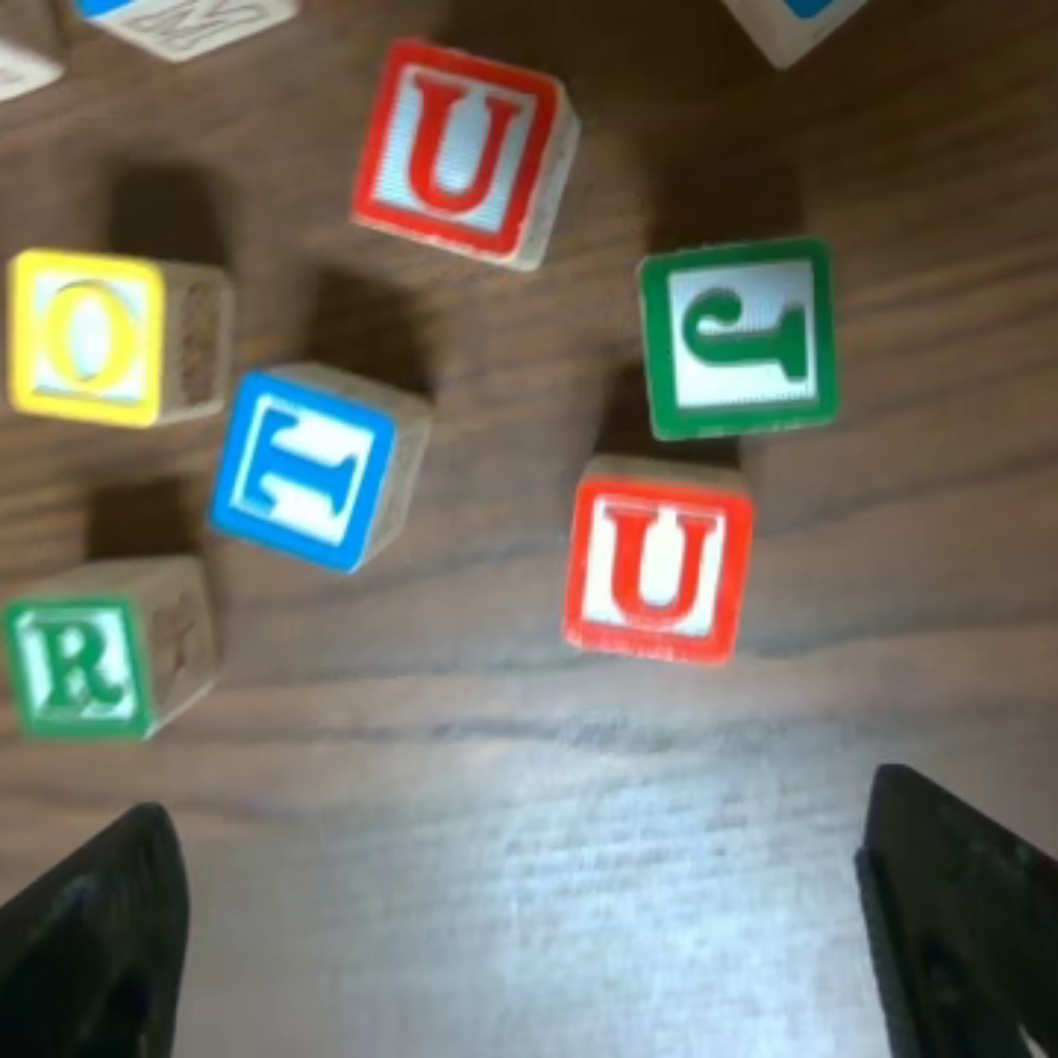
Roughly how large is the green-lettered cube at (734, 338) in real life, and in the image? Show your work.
Physical size ≈ 3.0 cm
Opposite edges: (644, 348), (834, 329)
Size in pixels = sqrt((834 - 644)^2 + (348 - 329)^2) = 191 px
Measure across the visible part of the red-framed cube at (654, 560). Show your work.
Physical size ≈ 3.0 cm
Opposite edges: (570, 550), (745, 571)
Size in pixels = sqrt((745 - 570)^2 + (571 - 550)^2) = 176 px
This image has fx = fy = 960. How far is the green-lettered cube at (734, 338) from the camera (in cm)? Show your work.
Depth = focal length * physical size / size in pixels = 960 * 3.0 / 191 = 15.1 cm
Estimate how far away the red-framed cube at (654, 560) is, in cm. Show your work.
Depth = focal length * physical size / size in pixels = 960 * 3.0 / 176 = 16.4 cm
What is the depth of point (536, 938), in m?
0.218
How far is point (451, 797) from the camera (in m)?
0.214
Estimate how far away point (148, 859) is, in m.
0.089
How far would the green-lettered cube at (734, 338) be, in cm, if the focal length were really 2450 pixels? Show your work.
Depth = focal length * physical size / size in pixels = 2450 * 3.0 / 191 = 38.5 cm
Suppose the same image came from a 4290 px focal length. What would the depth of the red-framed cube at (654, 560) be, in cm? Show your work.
Depth = focal length * physical size / size in pixels = 4290 * 3.0 / 176 = 73.1 cm
